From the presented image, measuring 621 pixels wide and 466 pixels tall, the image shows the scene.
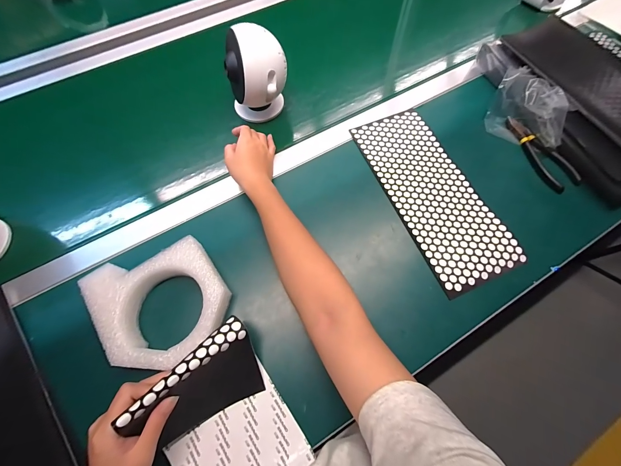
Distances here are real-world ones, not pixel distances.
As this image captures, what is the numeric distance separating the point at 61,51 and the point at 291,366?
79.8 cm

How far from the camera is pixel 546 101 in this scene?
1.380 feet

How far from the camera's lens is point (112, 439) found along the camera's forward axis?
23.1 cm

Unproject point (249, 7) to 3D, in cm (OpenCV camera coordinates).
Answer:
(-15.9, -59.4, 69.7)

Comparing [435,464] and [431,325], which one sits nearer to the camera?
[435,464]

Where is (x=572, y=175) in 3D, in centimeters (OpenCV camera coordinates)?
(42.1, -9.3, 42.5)

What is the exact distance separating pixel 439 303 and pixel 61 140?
0.938 metres

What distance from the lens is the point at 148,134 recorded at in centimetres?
84.1

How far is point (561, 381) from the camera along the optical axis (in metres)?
1.211

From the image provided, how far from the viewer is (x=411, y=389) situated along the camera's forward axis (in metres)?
0.232

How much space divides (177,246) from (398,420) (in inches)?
12.48

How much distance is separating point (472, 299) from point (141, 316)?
451 mm

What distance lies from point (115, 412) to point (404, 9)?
127.7 cm

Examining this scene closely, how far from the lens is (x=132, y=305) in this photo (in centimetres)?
34.4

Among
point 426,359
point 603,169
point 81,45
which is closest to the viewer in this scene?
point 426,359

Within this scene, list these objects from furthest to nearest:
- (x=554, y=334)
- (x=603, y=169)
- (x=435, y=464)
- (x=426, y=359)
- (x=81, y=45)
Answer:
(x=554, y=334), (x=81, y=45), (x=603, y=169), (x=426, y=359), (x=435, y=464)

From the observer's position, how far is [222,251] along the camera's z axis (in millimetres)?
398

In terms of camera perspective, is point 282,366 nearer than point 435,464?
No

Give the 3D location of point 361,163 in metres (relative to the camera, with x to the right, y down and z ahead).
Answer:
(0.087, -0.119, 0.451)

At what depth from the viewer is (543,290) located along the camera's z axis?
1066mm

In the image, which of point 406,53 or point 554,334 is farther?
point 554,334

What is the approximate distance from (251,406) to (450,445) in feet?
0.723

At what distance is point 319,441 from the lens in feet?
0.994
